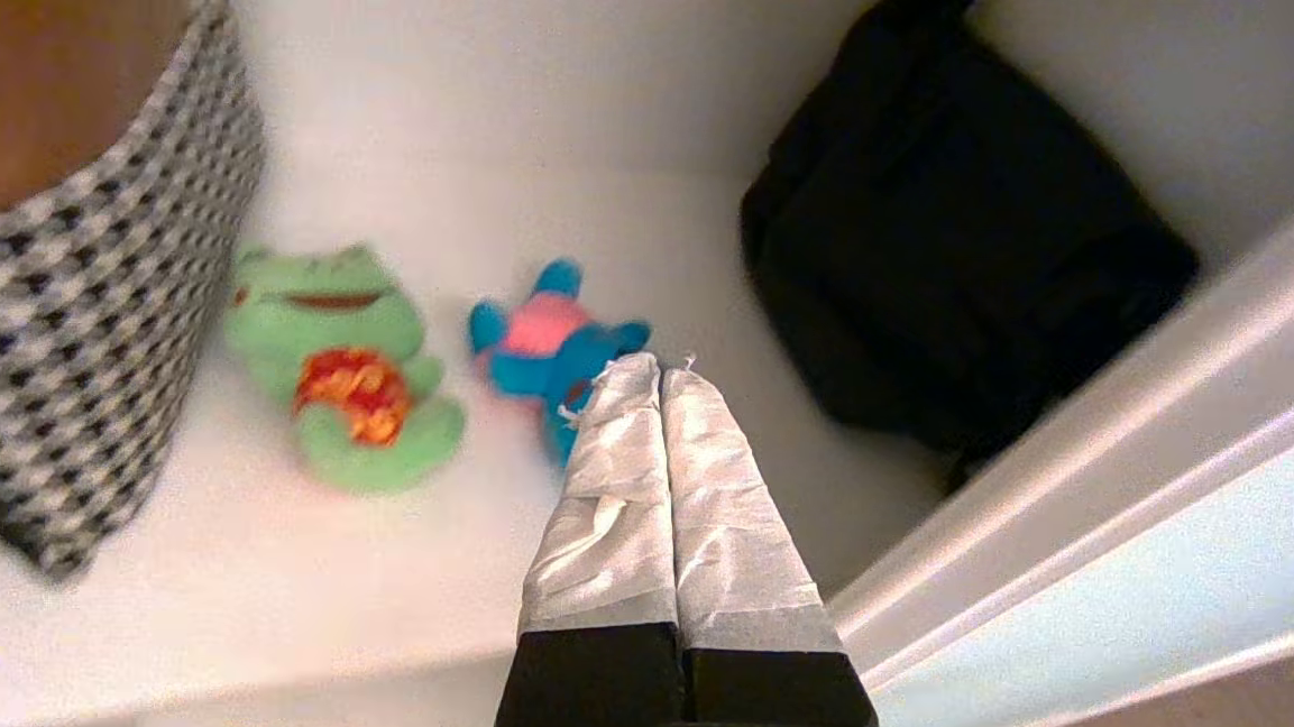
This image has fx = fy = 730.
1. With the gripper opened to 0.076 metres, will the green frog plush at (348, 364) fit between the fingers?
no
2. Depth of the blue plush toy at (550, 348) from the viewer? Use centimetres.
52.0 centimetres
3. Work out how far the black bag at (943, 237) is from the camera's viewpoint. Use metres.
0.590 metres
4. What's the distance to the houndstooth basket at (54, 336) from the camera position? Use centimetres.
31.3 centimetres
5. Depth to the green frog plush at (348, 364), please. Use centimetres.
47.1 centimetres
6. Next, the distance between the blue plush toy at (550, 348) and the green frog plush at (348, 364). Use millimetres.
138 millimetres
